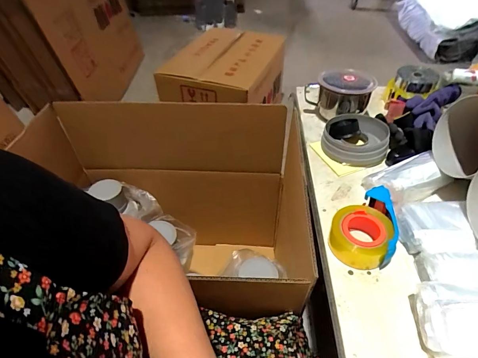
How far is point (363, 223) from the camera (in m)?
0.552
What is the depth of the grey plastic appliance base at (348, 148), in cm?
77.0
